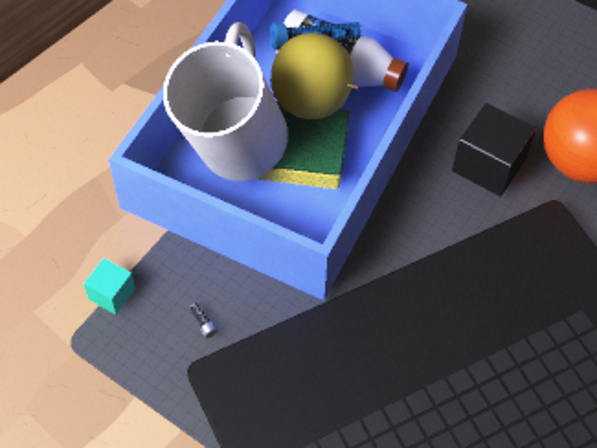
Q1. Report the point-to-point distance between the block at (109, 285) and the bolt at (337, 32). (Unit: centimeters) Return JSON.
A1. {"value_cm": 30.8}

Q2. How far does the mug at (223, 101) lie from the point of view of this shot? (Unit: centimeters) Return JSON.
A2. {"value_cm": 91.3}

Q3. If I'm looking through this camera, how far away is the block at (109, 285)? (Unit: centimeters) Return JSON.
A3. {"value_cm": 84.2}

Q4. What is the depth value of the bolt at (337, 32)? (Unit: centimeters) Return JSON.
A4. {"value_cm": 93.7}

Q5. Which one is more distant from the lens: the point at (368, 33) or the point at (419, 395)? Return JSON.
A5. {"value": "point at (368, 33)"}

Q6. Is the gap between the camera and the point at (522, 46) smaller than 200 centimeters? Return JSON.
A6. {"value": true}

